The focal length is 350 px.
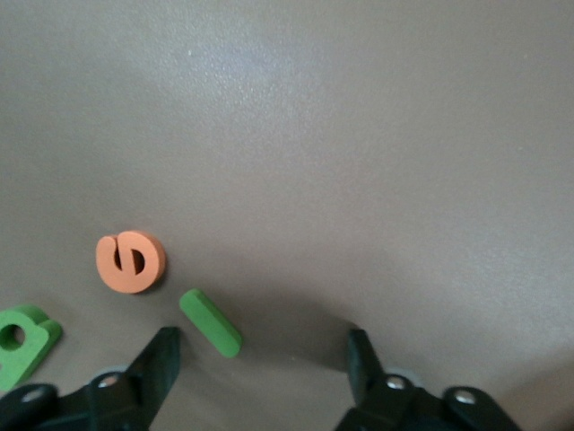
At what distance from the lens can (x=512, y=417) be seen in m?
0.15

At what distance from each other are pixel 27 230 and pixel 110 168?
4.5 cm

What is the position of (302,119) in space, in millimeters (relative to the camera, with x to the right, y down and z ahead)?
(6, -40, 144)

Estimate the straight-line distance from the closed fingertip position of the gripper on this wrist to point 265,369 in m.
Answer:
0.01

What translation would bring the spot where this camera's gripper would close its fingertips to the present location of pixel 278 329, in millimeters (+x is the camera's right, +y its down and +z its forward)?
(6, -12, -15)

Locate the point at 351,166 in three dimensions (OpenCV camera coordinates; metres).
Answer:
(0.026, -0.021, 0.145)

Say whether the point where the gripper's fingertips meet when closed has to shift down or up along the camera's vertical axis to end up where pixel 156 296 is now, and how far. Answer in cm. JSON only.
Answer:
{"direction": "up", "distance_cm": 2.6}

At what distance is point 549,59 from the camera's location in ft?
0.47

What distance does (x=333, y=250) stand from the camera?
14.7 centimetres

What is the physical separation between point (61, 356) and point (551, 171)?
0.23 m

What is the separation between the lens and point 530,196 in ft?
0.48

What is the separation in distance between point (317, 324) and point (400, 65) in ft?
0.37

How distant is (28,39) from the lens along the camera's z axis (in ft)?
0.46

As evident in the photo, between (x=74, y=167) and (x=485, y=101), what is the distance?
0.572 ft

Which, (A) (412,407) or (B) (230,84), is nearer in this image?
(A) (412,407)

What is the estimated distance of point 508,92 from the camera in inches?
5.67

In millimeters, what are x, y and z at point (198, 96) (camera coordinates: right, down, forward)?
(-38, -50, 143)

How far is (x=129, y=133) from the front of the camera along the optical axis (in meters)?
0.14

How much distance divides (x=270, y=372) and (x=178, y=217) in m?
0.08

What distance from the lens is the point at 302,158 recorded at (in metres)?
0.14

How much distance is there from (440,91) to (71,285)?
0.580 ft

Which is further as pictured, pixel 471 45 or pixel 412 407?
pixel 471 45

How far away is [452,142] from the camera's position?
0.14 m

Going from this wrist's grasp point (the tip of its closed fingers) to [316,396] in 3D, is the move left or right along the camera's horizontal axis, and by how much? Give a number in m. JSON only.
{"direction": "right", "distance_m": 0.023}
